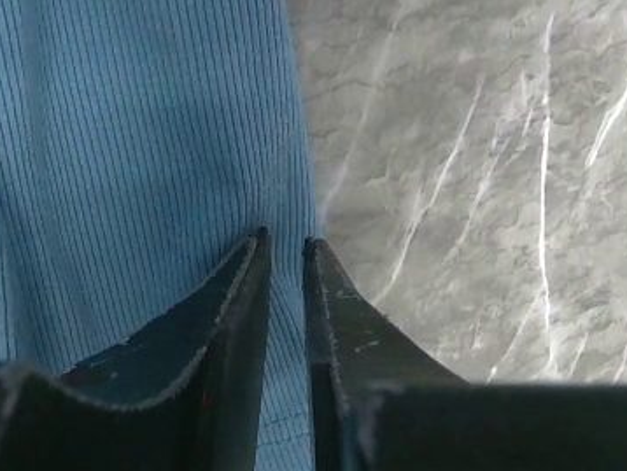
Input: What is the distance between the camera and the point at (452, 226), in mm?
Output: About 187 mm from the camera.
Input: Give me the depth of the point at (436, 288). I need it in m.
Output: It's 0.194 m away.
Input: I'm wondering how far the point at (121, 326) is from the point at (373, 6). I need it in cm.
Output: Somewhere around 9.0 cm.
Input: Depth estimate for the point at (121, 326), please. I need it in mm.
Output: About 150 mm.
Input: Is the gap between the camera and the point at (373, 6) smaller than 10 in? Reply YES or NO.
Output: YES.
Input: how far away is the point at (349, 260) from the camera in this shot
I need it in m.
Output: Its depth is about 0.177 m.
